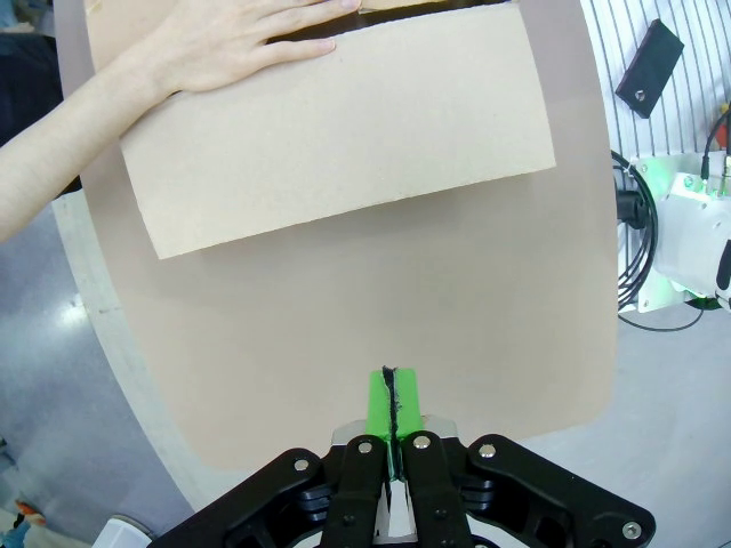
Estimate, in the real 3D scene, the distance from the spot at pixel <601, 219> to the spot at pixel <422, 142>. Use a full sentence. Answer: The segment joining the spot at pixel <601, 219> and the spot at pixel <422, 142> has a length of 23.7 cm.
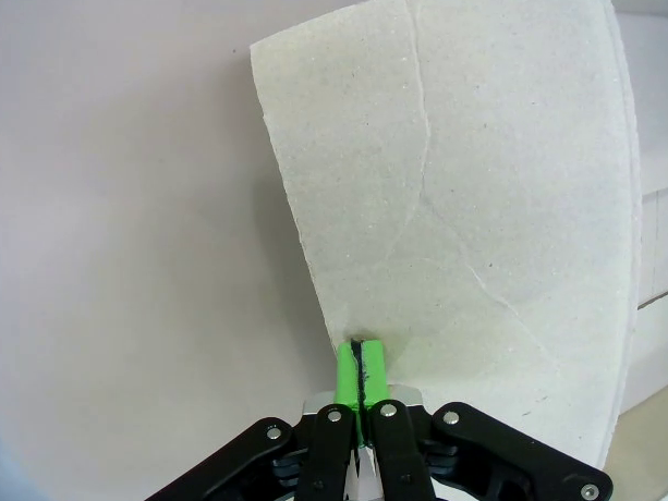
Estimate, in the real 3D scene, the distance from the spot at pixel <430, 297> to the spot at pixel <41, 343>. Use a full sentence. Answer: The segment joining the spot at pixel <430, 297> and the spot at pixel <41, 343> has a length of 25.5 cm.
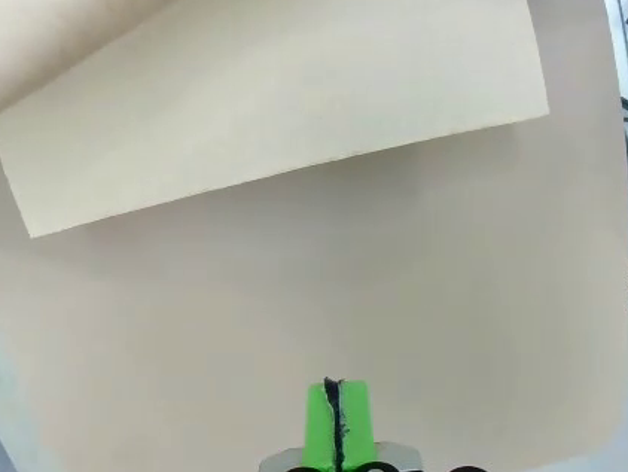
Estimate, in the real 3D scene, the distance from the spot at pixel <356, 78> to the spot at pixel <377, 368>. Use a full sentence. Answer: The segment joining the spot at pixel <356, 78> and the spot at pixel <377, 368> has a length of 26.3 cm.
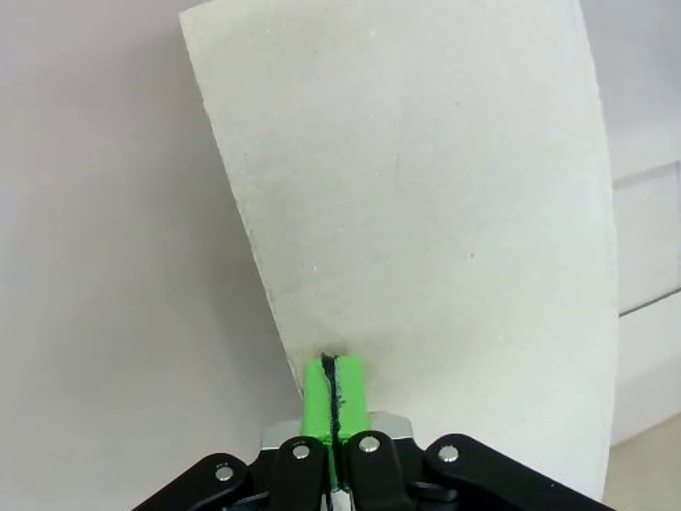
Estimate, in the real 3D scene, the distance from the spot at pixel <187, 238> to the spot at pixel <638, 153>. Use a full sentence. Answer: The segment joining the spot at pixel <187, 238> and the spot at pixel <638, 153> has a length of 26.6 cm.
